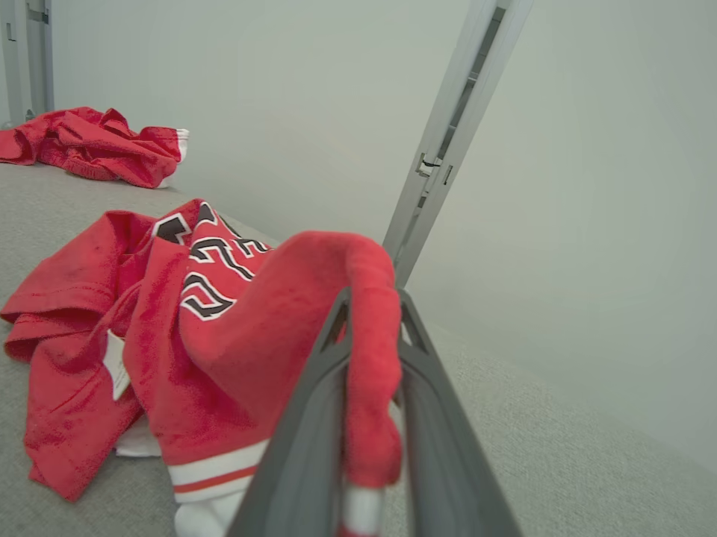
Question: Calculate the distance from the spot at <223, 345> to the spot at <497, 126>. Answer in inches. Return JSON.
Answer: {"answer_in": 22.8}

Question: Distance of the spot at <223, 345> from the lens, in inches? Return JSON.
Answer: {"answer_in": 5.9}

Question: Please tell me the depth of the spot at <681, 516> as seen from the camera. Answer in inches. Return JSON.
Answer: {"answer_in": 11.8}

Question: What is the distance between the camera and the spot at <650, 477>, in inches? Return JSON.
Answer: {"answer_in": 12.9}

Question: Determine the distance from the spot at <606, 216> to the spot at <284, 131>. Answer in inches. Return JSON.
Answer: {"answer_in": 23.4}

